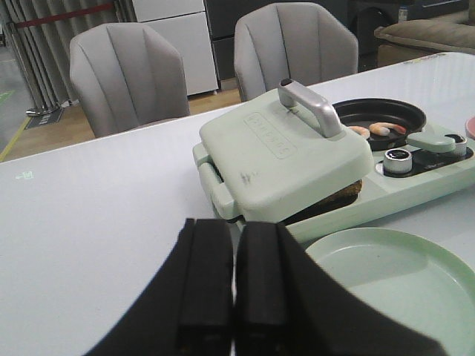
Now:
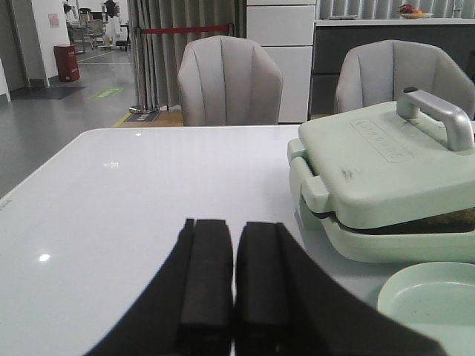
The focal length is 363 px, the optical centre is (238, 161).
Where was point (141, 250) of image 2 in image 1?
[73, 296]
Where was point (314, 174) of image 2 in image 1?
[220, 179]
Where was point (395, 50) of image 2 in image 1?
[279, 13]
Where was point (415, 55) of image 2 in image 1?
[298, 15]
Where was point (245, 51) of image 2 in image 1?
[136, 36]
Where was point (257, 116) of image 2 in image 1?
[166, 100]
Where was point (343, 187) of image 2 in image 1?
[244, 193]
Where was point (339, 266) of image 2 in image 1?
hidden
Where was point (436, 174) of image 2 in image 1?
[315, 164]
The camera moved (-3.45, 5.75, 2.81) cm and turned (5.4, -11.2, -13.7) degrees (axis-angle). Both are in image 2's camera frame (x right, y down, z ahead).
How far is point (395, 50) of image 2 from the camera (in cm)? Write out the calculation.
Match in image 1: (279, 13)
Lens distortion: small
With the camera's turn undone = (279, 13) rotated by (-5.4, 11.2, 13.7) degrees = (381, 67)
Shift in y = 67 − 50 = 17 px
Pixels from centre = 67 − 161 = -94 px
Depth = (focal length × move down − pixels from centre × move ahead) ÷ shift = (363 × 5.75 − (-94) × 2.81) ÷ 17 = (2087.25 − (-264.14)) ÷ 17 = 2351.39 ÷ 17 = 138.3 cm
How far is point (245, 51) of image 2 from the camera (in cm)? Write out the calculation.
Match in image 1: (136, 36)
Lens distortion: small
With the camera's turn undone = (136, 36) rotated by (-5.4, 11.2, 13.7) degrees = (237, 65)
Shift in y = 65 − 51 = 14 px
Pixels from centre = 65 − 161 = -96 px
Depth = (focal length × move down − pixels from centre × move ahead) ÷ shift = (363 × 5.75 − (-96) × 2.81) ÷ 14 = (2087.25 − (-269.76)) ÷ 14 = 2357.01 ÷ 14 = 168.4 cm
